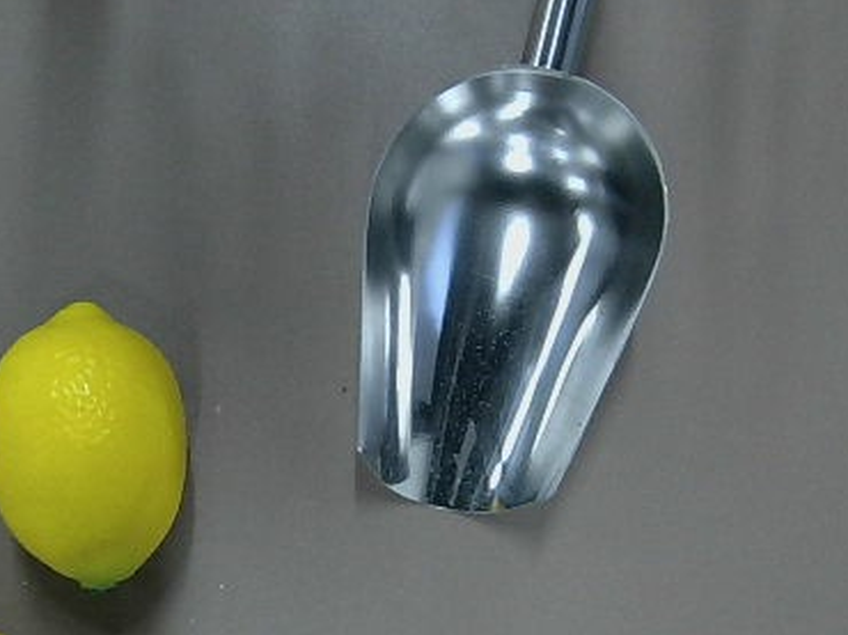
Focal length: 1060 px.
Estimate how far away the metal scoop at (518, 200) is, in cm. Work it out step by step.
True size: about 16.5 cm
Edges: (493, 510), (534, 14)
Size in pixels = sqrt((534 - 493)^2 + (510 - 14)^2) = 498 px
Depth = focal length * true size / size in pixels = 1060 * 16.5 / 498 = 35.1 cm
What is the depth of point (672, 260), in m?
0.384
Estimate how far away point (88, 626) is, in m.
0.382
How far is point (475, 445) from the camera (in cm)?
36.3
